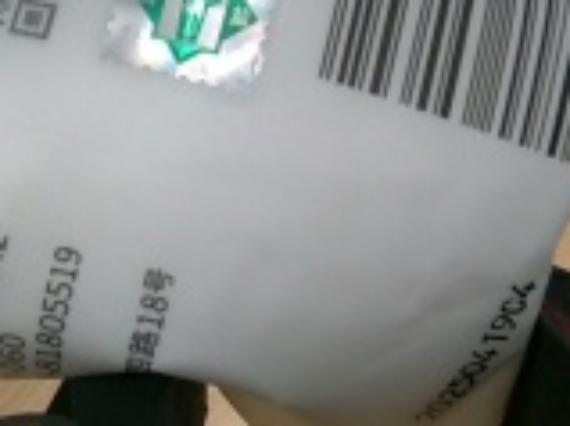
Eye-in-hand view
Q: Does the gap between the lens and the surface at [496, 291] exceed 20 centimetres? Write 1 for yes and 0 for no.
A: 0
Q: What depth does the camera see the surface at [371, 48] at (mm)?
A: 68 millimetres
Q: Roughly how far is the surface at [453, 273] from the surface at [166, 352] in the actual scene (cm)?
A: 2.7 centimetres
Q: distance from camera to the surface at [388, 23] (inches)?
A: 2.7 inches
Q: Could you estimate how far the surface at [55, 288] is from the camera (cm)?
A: 7.3 centimetres
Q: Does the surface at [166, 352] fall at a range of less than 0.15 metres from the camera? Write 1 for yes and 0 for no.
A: 1
